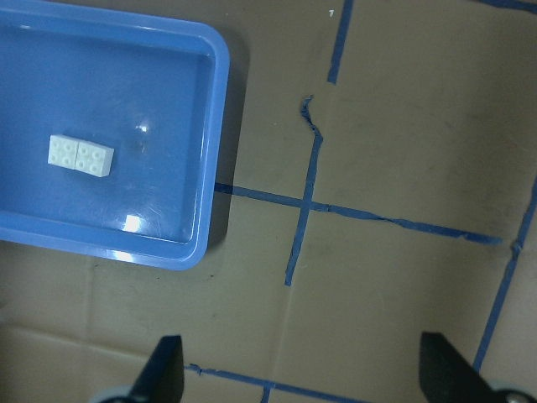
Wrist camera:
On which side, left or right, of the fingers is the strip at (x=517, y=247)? Confirmed: right.
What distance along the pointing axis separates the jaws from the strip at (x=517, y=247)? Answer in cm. Around 26.5 centimeters forward.
